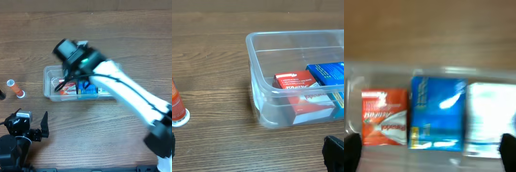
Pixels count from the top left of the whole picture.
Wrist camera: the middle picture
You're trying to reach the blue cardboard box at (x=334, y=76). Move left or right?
right
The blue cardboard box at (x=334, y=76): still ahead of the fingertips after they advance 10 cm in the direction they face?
yes
